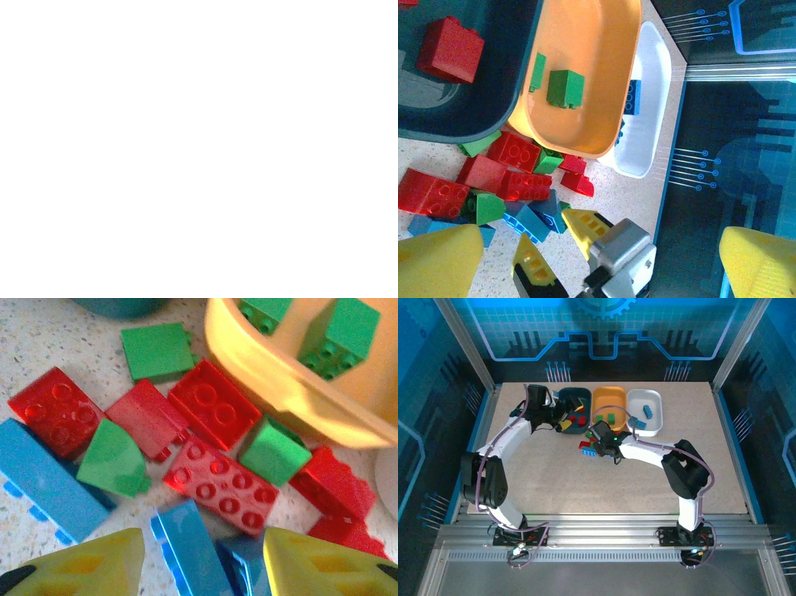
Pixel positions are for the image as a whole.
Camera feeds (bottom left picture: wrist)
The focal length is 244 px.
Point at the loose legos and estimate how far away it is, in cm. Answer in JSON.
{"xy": [186, 444], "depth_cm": 13.7}
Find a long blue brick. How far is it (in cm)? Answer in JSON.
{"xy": [49, 484], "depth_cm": 10.8}
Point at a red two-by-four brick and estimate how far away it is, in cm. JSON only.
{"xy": [221, 484], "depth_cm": 13.7}
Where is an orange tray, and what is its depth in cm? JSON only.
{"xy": [280, 400], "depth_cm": 13.6}
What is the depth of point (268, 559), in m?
0.087
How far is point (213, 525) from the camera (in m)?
0.152
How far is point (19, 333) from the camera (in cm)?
14.5
